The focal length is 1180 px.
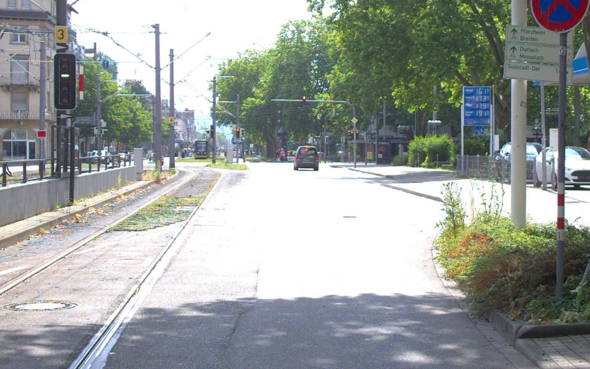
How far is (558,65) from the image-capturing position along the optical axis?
55.4 feet

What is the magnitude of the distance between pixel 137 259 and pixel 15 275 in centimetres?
236

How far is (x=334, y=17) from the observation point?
7119cm

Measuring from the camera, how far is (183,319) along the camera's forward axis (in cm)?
1057

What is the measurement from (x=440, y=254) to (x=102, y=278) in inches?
230

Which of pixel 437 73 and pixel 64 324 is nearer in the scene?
pixel 64 324

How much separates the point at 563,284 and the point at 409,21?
6270 cm

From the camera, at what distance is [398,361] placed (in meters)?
8.75

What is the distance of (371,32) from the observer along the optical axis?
237 feet

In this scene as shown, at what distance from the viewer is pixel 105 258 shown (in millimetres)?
16133

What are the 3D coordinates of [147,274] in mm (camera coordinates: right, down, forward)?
(-1771, 1075, 14214)

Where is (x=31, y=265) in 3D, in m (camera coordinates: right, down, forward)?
(-3.38, 1.03, 15.21)

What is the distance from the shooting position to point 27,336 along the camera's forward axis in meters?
9.43

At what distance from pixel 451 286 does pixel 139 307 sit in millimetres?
3973

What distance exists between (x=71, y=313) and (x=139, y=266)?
4.28 metres

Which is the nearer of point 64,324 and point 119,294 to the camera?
point 64,324

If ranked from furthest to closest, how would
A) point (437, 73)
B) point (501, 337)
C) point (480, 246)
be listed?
point (437, 73) → point (480, 246) → point (501, 337)

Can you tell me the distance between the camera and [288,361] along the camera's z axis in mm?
8587

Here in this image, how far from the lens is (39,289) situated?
12688 mm

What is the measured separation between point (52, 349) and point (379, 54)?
6254 centimetres

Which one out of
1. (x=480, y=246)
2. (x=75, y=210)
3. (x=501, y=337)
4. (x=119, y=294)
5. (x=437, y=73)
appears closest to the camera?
(x=501, y=337)

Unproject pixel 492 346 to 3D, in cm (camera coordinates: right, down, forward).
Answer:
(159, 129, 949)

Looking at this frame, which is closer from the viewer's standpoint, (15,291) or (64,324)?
(64,324)
